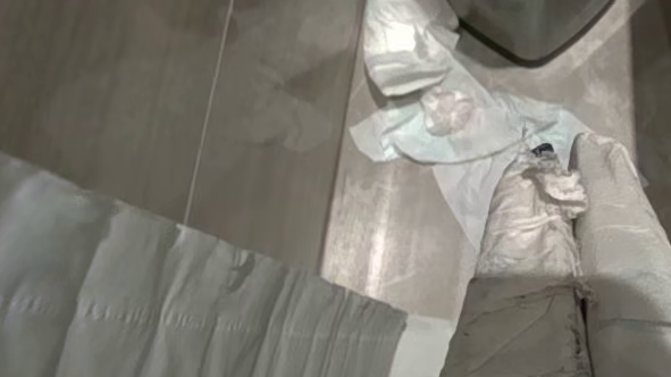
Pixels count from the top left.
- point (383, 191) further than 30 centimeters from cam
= Yes
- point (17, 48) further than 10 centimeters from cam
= Yes
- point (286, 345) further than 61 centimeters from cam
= No
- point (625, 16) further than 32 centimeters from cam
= Yes
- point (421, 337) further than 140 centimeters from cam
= No
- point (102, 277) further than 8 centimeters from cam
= Yes
